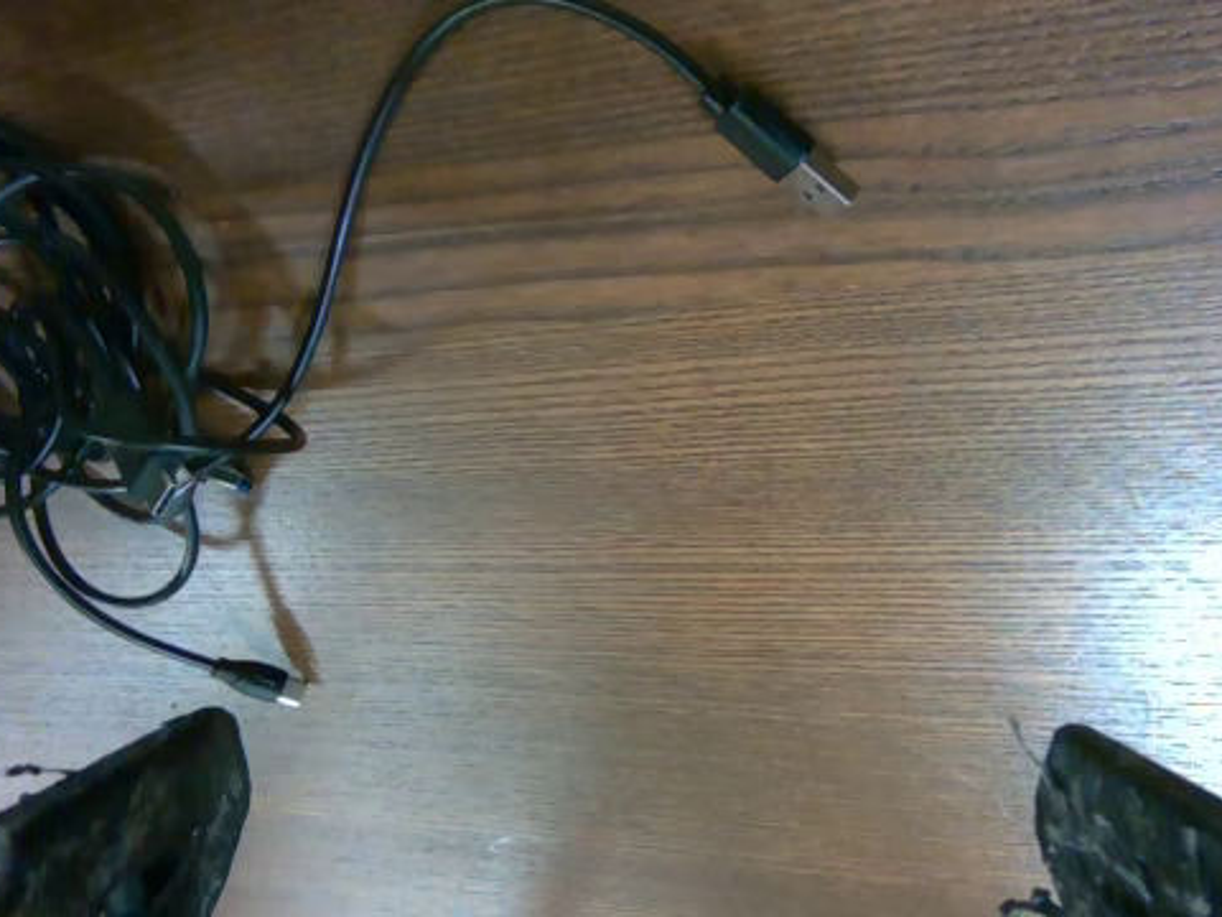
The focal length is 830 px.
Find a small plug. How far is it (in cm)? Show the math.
Pixel: (762, 131)
Edge pixels: (715, 95), (849, 205)
Apparent size = sqrt((849 - 715)^2 + (205 - 95)^2) = 173 px
Real size: about 3.5 cm
Depth = focal length * real size / apparent size = 830 * 3.5 / 173 = 16.8 cm
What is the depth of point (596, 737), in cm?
24.7
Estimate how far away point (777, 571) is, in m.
0.21
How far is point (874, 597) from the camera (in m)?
0.20
